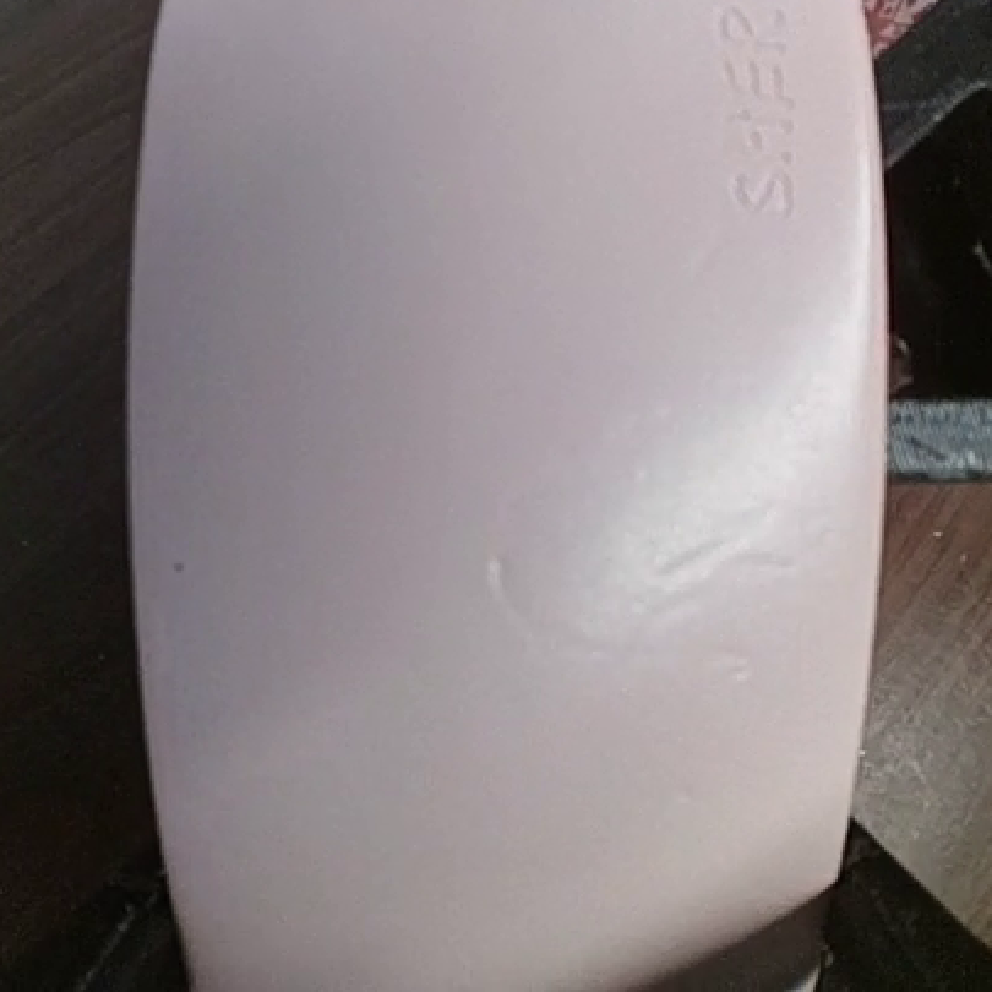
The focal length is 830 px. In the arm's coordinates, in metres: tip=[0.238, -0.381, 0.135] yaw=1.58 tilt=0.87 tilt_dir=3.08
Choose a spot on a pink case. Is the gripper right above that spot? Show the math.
Pink case: pixel (508, 366)
Going straight down, the gripper lands at: (512, 856)
Error right in the image ≈ -0.005 m
Error up in the image ≈ 0.039 m
Image right, in the arm's axes = (cos(yaw), sin(yaw)) = (cos(1.58), sin(1.58)) = (-0.009, 1.000)
Image up, in the arm's axes = (-sin(yaw), cos(yaw)) = (-1.000, -0.009)
Move = error right × image right + error up × image up = -0.005 × (-0.009, 1.000) + 0.039 × (-1.000, -0.009) = (-0.039, -0.005) m
Goal = tip + move = (0.238, -0.381) + (-0.039, -0.005) = (0.199, -0.386) m
Distance to move = √((-0.039)² + (-0.005)²) = 0.039 m
Lined up (within 0.02 m)? 0.039 ≥ 0.02, so no
